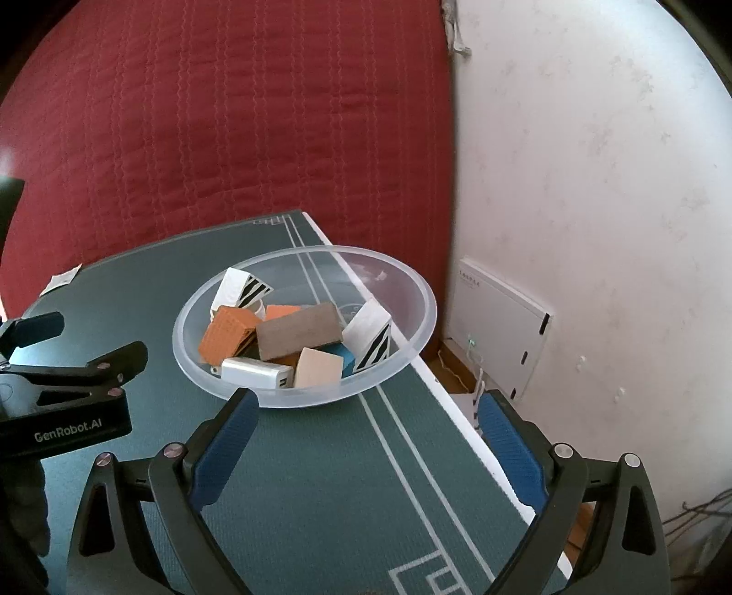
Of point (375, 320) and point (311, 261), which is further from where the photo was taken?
point (311, 261)

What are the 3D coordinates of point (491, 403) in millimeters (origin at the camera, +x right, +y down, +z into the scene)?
(48, 36, 97)

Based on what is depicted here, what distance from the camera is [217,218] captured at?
0.618 metres

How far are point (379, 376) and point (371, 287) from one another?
155 mm

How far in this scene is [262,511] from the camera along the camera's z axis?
0.368 feet

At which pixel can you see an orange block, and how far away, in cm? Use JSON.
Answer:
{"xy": [227, 337], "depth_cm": 18.2}

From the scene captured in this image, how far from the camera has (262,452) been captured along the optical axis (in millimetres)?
144

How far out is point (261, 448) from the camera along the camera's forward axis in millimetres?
147

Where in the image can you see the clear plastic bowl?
(412,339)

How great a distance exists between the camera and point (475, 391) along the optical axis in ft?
3.144

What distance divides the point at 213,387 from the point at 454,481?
0.147m

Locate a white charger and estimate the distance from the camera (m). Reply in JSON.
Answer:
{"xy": [259, 373], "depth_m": 0.166}

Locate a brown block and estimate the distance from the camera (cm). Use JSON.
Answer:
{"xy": [300, 337], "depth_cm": 18.6}

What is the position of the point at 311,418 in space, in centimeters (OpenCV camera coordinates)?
(-3.5, 6.9, 16.9)

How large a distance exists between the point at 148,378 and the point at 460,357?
1022 mm

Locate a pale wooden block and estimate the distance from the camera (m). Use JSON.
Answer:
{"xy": [318, 366], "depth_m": 0.174}

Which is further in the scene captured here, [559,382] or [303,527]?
[559,382]

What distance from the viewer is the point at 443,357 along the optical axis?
1.154 metres

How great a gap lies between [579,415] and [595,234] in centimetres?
45.9

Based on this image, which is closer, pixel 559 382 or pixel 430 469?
pixel 430 469

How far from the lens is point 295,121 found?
0.574m

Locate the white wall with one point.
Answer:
(595,183)

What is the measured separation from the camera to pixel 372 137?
0.670 m
